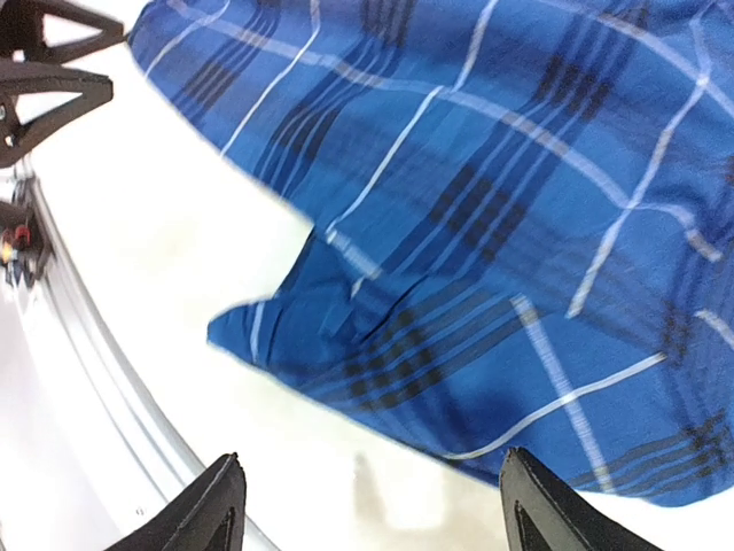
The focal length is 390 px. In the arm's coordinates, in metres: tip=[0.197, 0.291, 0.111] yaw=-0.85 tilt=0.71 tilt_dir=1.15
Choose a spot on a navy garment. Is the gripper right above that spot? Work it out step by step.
Navy garment: at (508, 169)
Spot straight below the gripper: (429, 427)
Error right in the image ≈ 0.044 m
Error up in the image ≈ 0.117 m
Image right, in the arm's axes = (cos(yaw), sin(yaw)) = (cos(-0.85), sin(-0.85)) = (0.660, -0.751)
Image up, in the arm's axes = (-sin(yaw), cos(yaw)) = (0.751, 0.660)
Move = error right * image right + error up * image up = 0.044 * (0.660, -0.751) + 0.117 * (0.751, 0.660) = (0.117, 0.044) m
Target = tip + move = (0.197, 0.291) + (0.117, 0.044) = (0.314, 0.335) m
Length of the move = sqrt(0.117^2 + 0.044^2) = 0.125 m
Lined up (within 0.02 m)? 0.125 >= 0.02, so no
